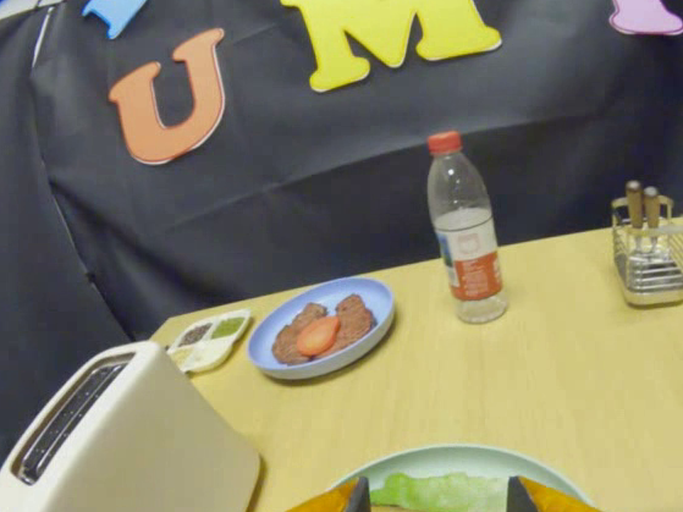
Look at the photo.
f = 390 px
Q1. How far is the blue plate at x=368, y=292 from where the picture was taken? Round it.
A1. It's about 22 inches away.

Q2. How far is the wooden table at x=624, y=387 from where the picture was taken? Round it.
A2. It's about 10 inches away.

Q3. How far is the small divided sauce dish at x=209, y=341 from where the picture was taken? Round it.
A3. It's about 24 inches away.

